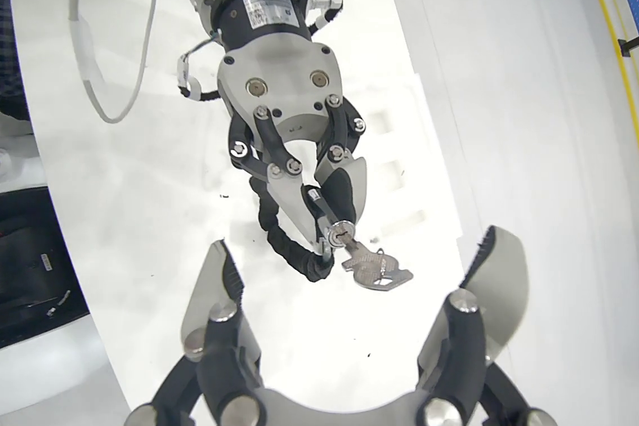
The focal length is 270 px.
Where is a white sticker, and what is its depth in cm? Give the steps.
Location: (266, 9)
Endpoints: (246, 12), (293, 9)
Apparent span = √((293 − 246)² + (12 − 9)²) = 47 px
Actual span ≈ 2.9 cm
Distance from the camera = focal length × actual span / apparent span = 270 × 2.9 / 47 = 16.7 cm
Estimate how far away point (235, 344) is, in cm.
7.9
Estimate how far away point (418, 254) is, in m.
0.517
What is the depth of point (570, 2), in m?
1.697
